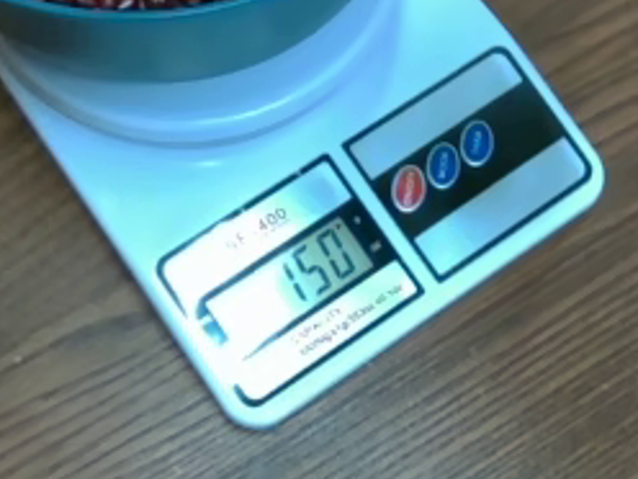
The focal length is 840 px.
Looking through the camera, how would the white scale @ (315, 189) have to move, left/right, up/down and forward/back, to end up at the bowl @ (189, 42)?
3.3 centimetres to the left, then 2.8 centimetres up, then 5.8 centimetres back

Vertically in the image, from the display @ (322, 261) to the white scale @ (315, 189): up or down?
up

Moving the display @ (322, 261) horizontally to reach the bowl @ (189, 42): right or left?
left

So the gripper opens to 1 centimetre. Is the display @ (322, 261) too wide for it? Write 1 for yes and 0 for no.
1

